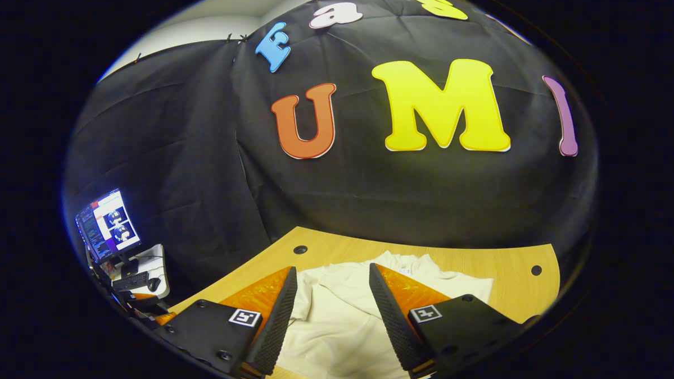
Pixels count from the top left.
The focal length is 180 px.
[request] What's the z-distance of the surface at column 333, row 191 from the camera? Measure in cm.
[reply] I'd say 65.7cm.
[request] Check whether the distance from the camera to the surface at column 264, row 260 exceeds 30cm. Write 1 for yes and 0 for no.
[reply] 1
[request] Camera-to-surface at column 319, row 248 range? Measure in cm.
[reply] About 64.7cm from the camera.
[request] What's the camera's distance to the surface at column 467, row 255? Measure in cm.
[reply] The surface at column 467, row 255 sits about 42.7cm away.
[request] How far into the scene is the surface at column 304, row 156, counting from the camera? Measure in cm.
[reply] It's 66.6cm away.
[request] How far from the camera would you say the surface at column 268, row 217 is? Measure in cm.
[reply] 94.6cm or so.
[request] Measure how far the surface at column 333, row 191 and the surface at column 254, row 227 are from each other. Measure in cm.
[reply] It comes to 56.2cm.
[request] Camera distance of the surface at column 254, row 227? Measure in cm.
[reply] Close to 91.2cm.
